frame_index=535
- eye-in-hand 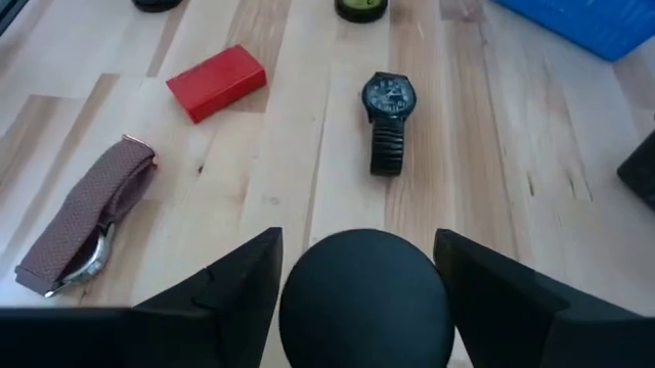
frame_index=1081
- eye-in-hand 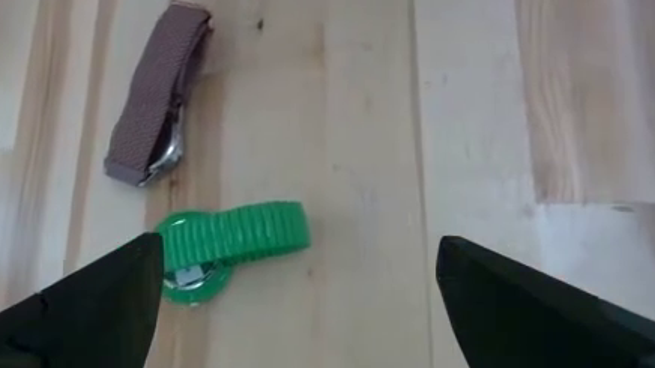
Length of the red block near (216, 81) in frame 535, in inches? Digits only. 2.4
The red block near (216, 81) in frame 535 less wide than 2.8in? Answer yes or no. Yes
